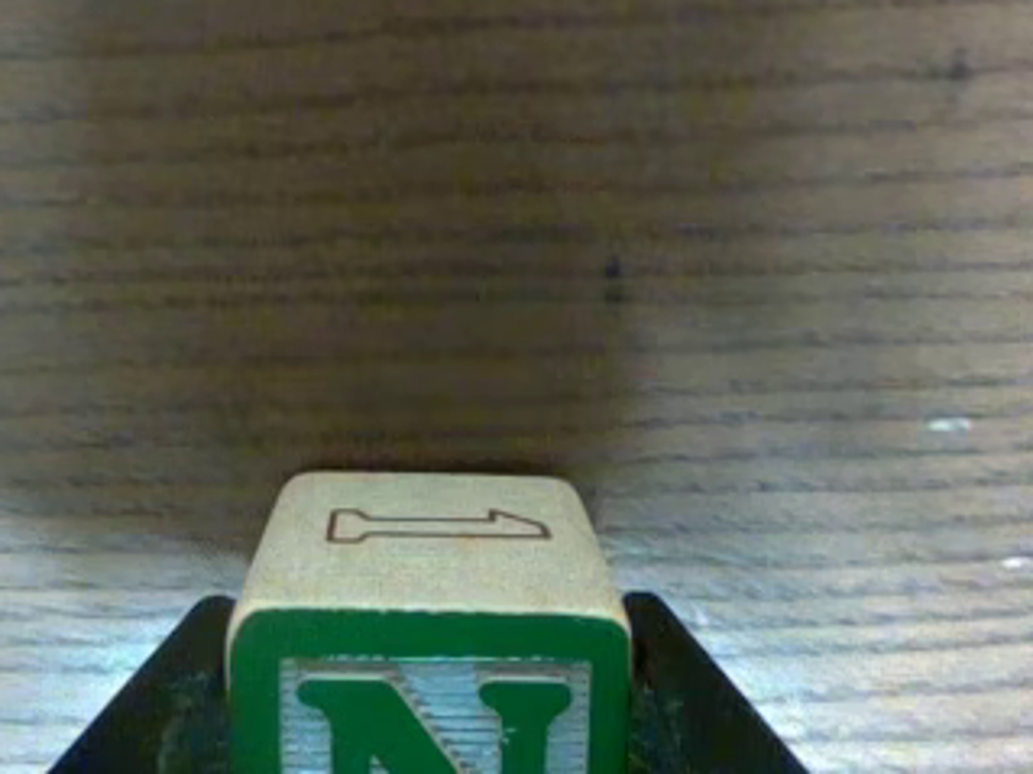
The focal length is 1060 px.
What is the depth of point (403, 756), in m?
0.07
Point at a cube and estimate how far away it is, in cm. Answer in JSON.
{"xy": [432, 623], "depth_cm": 7.5}
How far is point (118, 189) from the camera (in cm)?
10.1
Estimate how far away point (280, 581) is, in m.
0.08
